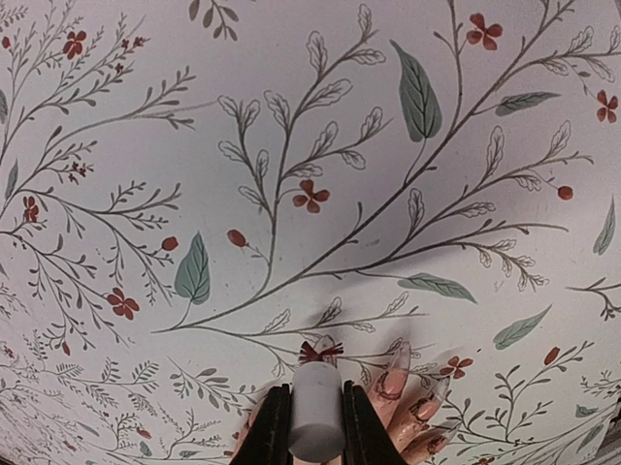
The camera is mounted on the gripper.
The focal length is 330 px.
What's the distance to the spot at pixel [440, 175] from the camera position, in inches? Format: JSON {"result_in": 4.3}
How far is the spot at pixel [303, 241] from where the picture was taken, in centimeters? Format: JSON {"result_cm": 12.2}
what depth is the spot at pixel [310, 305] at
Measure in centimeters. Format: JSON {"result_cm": 13.1}
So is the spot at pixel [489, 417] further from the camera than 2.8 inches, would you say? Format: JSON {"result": true}
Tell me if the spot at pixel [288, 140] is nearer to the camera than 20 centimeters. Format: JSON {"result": true}
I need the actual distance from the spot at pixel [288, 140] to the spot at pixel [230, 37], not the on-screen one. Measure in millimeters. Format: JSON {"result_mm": 44}
